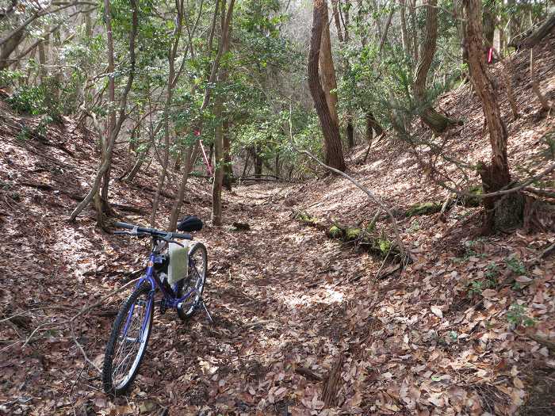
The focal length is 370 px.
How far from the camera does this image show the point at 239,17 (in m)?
9.91

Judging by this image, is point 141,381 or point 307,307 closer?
point 141,381

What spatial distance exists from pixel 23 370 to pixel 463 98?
1157cm

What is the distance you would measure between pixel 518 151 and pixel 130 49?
244 inches

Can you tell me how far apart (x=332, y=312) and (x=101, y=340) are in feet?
8.71

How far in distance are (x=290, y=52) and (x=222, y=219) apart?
4.91 meters

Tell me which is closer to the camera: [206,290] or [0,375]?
[0,375]

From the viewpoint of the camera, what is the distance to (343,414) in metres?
2.93

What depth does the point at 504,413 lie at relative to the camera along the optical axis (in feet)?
8.15

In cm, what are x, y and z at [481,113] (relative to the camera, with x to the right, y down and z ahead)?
(488, -226, 884)

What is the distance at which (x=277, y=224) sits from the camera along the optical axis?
390 inches

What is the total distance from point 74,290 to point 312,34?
31.1 ft

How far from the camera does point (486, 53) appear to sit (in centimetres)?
397

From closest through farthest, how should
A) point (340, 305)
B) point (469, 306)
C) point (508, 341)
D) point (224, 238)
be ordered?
point (508, 341)
point (469, 306)
point (340, 305)
point (224, 238)

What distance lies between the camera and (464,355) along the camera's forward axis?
307 cm

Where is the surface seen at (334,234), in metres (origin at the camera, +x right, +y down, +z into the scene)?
(1.05, 0.49, 6.73)

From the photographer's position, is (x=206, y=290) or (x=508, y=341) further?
(x=206, y=290)

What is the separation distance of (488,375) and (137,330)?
3021 millimetres

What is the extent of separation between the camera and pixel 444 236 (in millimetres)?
4727

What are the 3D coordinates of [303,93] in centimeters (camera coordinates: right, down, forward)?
(159, -705, 2286)

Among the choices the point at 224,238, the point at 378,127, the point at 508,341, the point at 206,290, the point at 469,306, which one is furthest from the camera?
the point at 378,127

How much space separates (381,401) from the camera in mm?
2916

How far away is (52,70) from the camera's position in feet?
36.4
